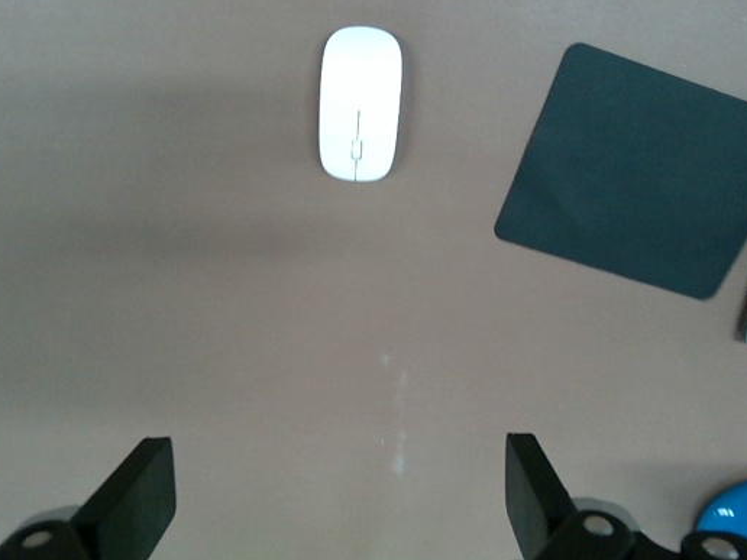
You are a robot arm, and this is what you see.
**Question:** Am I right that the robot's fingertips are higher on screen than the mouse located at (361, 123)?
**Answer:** no

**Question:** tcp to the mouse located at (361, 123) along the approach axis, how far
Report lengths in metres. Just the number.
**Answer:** 0.259

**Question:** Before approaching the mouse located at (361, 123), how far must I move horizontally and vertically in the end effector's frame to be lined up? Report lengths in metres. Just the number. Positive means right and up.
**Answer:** [-0.003, 0.120]

